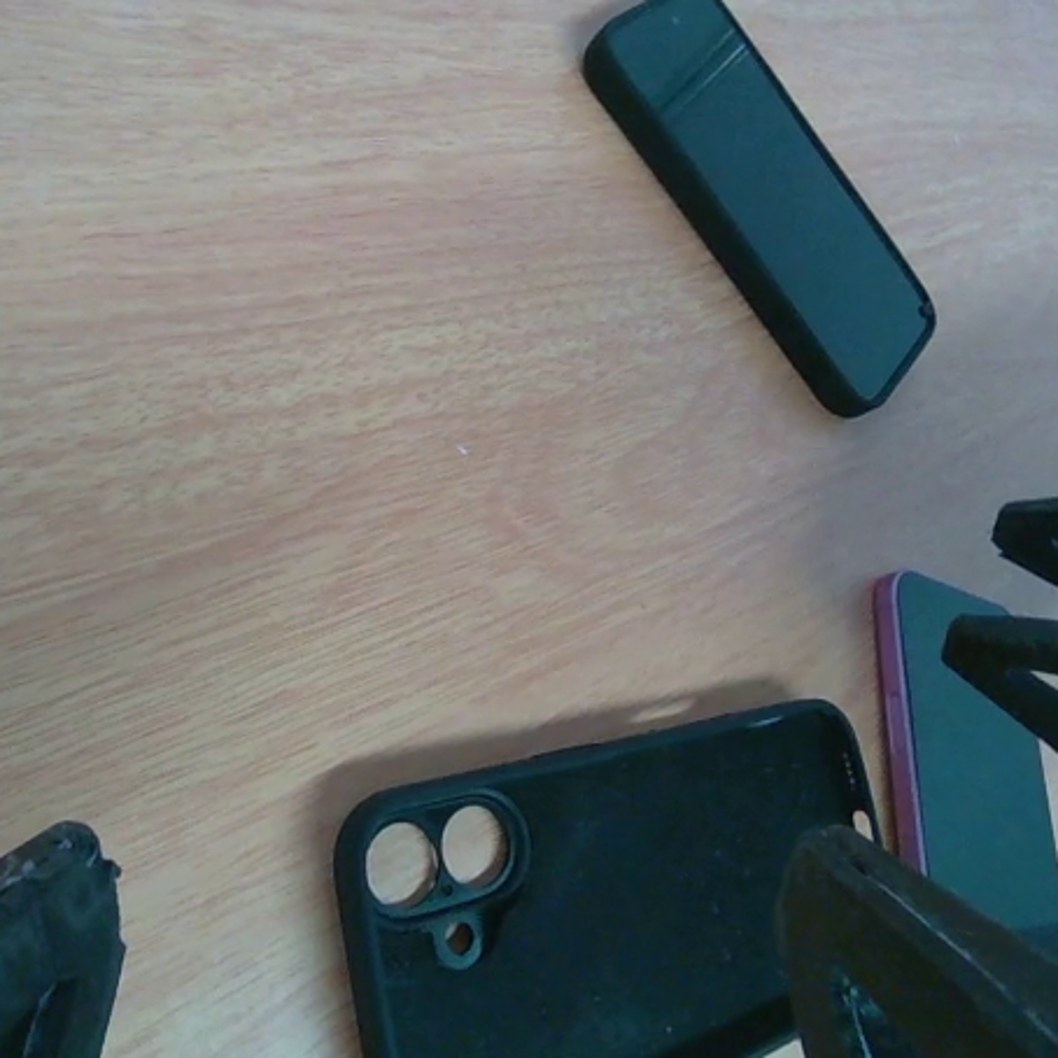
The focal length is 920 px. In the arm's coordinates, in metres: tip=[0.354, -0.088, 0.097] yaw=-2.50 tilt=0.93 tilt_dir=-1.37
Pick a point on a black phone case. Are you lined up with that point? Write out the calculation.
Black phone case: pixel (618, 984)
Spot straight below the gripper: (209, 879)
Offset right in the picture ≈ 0.093 m
Offset up in the picture ≈ -0.021 m
Picture right, in the arm's axes = (cos(yaw), sin(yaw)) = (cos(-2.50), sin(-2.50)) = (-0.801, -0.598)
Picture up, in the arm's axes = (-sin(yaw), cos(yaw)) = (0.598, -0.801)
Move = offset right * picture right + offset up * picture up = 0.093 * (-0.801, -0.598) + (-0.021) * (0.598, -0.801) = (-0.087, -0.039) m
Goal = tip + move = (0.354, -0.088) + (-0.087, -0.039) = (0.267, -0.127) m
Length of the move = sqrt((-0.087)^2 + (-0.039)^2) = 0.095 m
Lined up (within 0.02 m)? 0.095 >= 0.02, so no
